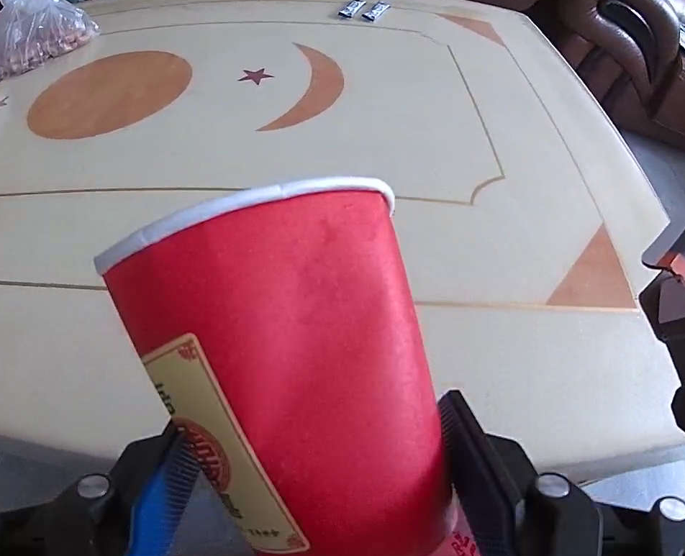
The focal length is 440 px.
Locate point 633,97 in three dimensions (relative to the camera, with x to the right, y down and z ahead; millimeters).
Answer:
(1004, -626, 1190)

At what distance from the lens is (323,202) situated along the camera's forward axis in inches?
3.37

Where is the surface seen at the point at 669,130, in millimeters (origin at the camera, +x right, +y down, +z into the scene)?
(1218, -555, 1247)

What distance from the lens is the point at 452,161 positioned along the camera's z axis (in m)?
0.39

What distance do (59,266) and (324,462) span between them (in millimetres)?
305

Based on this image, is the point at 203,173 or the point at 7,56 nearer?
the point at 203,173

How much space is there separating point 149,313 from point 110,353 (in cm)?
21.7

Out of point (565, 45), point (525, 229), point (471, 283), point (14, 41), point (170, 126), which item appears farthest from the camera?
point (565, 45)

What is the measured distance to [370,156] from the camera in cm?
38.4

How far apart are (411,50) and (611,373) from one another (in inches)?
17.89

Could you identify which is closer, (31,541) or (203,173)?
(31,541)

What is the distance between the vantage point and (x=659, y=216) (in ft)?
1.28

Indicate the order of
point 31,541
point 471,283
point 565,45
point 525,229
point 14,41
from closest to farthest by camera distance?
point 31,541 → point 471,283 → point 525,229 → point 14,41 → point 565,45

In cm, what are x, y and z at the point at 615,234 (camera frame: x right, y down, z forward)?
(26.0, -4.3, 36.3)

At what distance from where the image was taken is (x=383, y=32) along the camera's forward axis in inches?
21.73

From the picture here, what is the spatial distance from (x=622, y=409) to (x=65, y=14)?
0.80m

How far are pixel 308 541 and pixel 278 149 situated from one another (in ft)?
1.15

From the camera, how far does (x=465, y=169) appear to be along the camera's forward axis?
387 millimetres

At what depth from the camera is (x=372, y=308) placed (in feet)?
0.29

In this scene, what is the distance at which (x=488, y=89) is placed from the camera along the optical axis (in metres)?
0.48

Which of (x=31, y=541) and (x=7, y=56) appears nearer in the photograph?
(x=31, y=541)

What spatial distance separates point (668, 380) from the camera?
279mm

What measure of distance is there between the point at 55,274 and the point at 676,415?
375 millimetres
